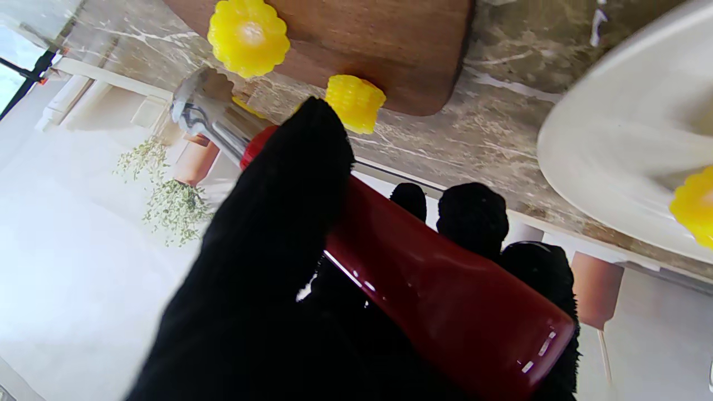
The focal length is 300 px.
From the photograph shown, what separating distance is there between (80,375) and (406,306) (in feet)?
2.464

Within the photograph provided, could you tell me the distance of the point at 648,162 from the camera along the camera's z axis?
194 millimetres

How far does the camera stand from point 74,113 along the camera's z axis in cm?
75.6

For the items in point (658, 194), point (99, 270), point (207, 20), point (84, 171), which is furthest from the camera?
point (84, 171)

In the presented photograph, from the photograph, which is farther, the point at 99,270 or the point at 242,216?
the point at 99,270

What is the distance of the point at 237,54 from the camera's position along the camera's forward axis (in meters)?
0.194

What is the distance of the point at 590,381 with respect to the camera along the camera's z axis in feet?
1.280

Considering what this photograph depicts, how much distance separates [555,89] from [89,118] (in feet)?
3.180

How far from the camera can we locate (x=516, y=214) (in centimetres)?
43.7

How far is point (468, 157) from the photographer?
31.5 cm

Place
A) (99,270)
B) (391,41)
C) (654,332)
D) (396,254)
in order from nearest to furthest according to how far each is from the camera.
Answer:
(396,254)
(391,41)
(654,332)
(99,270)

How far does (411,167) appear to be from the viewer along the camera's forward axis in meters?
0.417

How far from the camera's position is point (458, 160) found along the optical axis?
0.332 metres

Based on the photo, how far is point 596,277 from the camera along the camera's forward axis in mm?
430

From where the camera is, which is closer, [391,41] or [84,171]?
[391,41]

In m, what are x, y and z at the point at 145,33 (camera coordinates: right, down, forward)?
(-0.269, -0.214, 0.375)

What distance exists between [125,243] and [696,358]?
3.070ft

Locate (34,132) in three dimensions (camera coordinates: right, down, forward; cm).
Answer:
(-84.1, -18.6, 76.8)

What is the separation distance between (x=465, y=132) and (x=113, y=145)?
78.7 centimetres

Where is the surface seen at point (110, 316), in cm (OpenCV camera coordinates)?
(-47.2, 20.9, 56.7)

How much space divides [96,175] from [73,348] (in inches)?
14.18

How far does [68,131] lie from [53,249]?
11.98 inches

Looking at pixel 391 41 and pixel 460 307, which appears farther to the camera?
pixel 391 41
